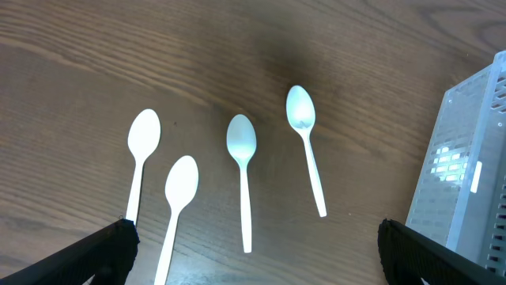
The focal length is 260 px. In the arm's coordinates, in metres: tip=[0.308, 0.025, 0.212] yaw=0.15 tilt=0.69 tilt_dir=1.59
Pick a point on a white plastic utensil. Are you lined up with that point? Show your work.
White plastic utensil: at (241, 138)
Going straight down, the gripper lands at: (233, 211)
Error right in the picture ≈ 0.008 m
Error up in the picture ≈ 0.090 m
Picture right, in the arm's axes = (cos(yaw), sin(yaw)) = (cos(0.15), sin(0.15)) = (0.989, 0.149)
Picture up, in the arm's axes = (-sin(yaw), cos(yaw)) = (-0.149, 0.989)
Move = error right · picture right + error up · picture up = 0.008 · (0.989, 0.149) + 0.090 · (-0.149, 0.989) = (-0.005, 0.090) m
Goal = tip + move = (0.308, 0.025) + (-0.005, 0.090) = (0.303, 0.115) m
Distance to move = √((-0.005)² + 0.090²) = 0.090 m
Lined up (within 0.02 m)? 0.090 ≥ 0.02, so no
